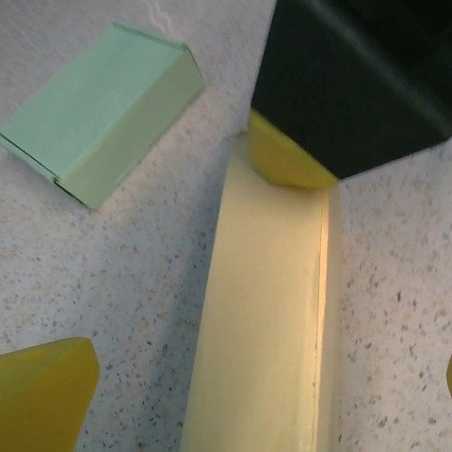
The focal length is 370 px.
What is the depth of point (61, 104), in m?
0.299
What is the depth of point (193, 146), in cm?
30.2
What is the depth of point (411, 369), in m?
0.195
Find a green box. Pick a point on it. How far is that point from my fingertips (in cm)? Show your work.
Where the fingertips would meet: pixel (271, 360), depth ≈ 9.3 cm
Green box: pixel (96, 109), depth ≈ 28.7 cm
Ahead = object depth - fingertip depth = 28.7 - 9.3 = 19.4 cm
Right of the fingertips ≈ -13.5 cm
Down from the fingertips ≈ -12.5 cm
Distance = √(ahead² + right² + down²) = √(19.4² + (-13.5)² + (-12.5)²) = 26.7 cm
